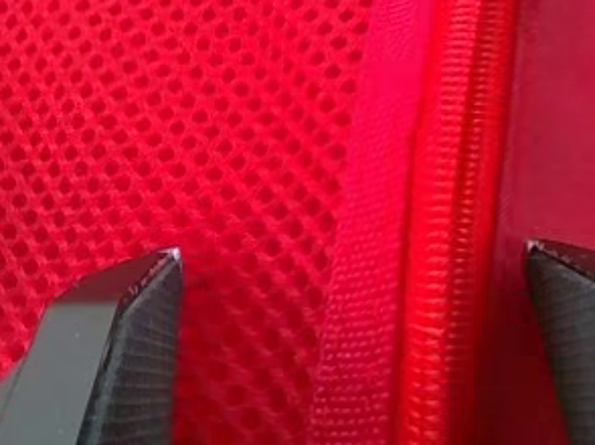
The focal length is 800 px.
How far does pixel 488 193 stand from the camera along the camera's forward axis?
0.327 ft

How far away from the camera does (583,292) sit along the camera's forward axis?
80 mm

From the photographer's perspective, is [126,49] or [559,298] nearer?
[559,298]

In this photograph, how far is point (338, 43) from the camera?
11.4 cm

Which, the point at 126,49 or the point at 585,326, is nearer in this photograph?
the point at 585,326

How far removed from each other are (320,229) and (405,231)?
0.038 feet

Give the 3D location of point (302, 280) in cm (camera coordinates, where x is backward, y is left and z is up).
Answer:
(-9.9, -0.1, -0.7)

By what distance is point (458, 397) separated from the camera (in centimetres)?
8.6

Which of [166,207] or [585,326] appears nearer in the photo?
[585,326]

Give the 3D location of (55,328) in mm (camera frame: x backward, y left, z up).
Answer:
(-72, 22, -10)

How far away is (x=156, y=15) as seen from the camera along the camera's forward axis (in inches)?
4.78

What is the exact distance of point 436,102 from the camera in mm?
102

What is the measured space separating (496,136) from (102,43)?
6.1 cm

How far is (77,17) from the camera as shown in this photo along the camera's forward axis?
125 mm

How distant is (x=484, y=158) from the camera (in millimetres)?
100

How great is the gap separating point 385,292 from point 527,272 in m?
0.017

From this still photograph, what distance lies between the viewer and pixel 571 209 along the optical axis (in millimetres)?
102

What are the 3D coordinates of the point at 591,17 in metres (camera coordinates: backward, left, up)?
(-0.112, -0.041, 0.029)

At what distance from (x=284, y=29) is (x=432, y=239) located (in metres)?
0.041

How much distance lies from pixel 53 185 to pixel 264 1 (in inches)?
1.61

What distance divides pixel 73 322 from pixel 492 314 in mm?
49
